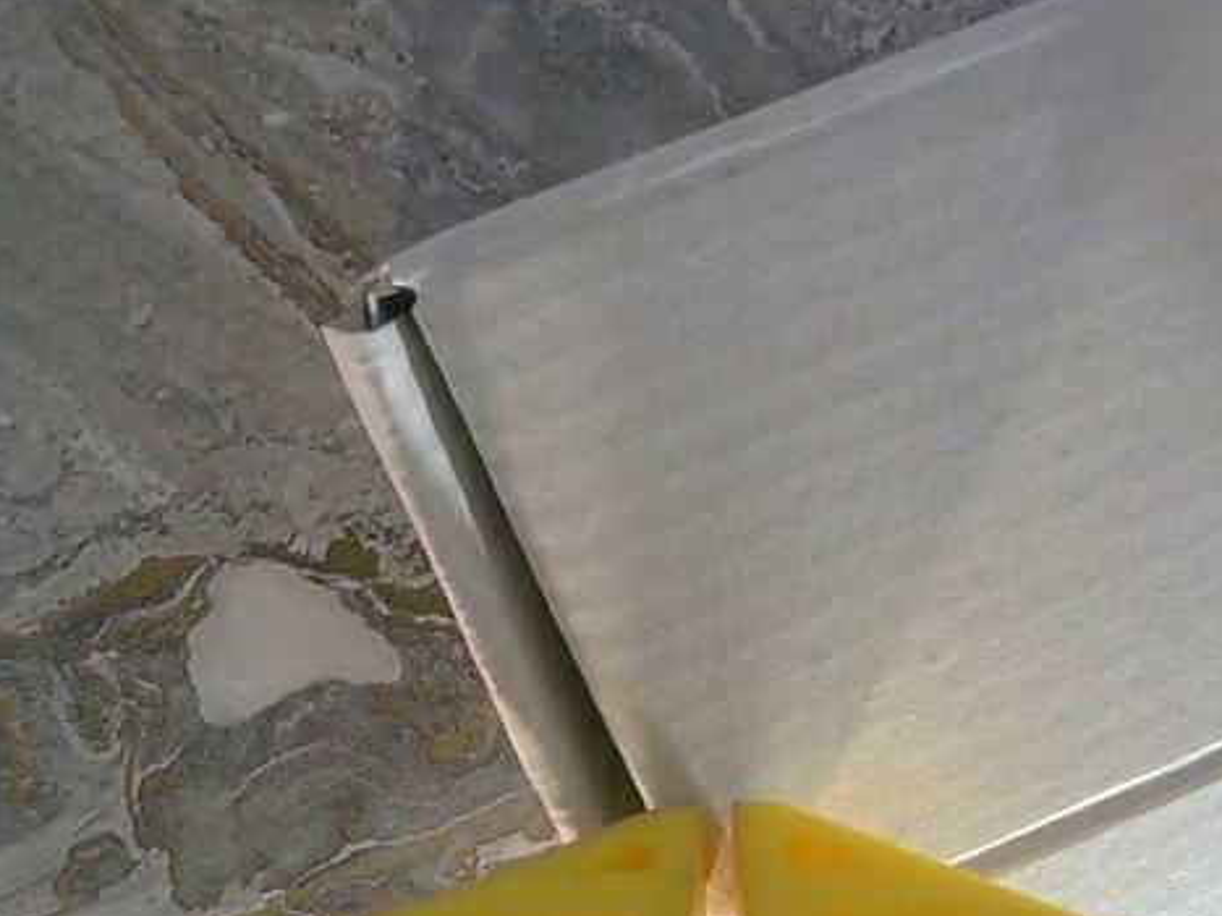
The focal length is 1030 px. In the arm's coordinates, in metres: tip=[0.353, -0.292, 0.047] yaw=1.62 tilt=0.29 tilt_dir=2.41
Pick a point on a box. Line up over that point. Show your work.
Box: at (974, 420)
Going straight down, the gripper lands at: (690, 796)
Offset right in the picture ≈ 0.029 m
Offset up in the picture ≈ 0.038 m
Picture right, in the arm's axes = (cos(yaw), sin(yaw)) = (cos(1.62), sin(1.62)) = (-0.049, 0.999)
Picture up, in the arm's axes = (-sin(yaw), cos(yaw)) = (-0.999, -0.049)
Move = offset right × picture right + offset up × picture up = 0.029 × (-0.049, 0.999) + 0.038 × (-0.999, -0.049) = (-0.039, 0.027) m
Target = tip + move = (0.353, -0.292) + (-0.039, 0.027) = (0.314, -0.265) m
Length of the move = √((-0.039)² + 0.027²) = 0.047 m
Lined up before moving (within 0.02 m)? 0.047 ≥ 0.02, so no
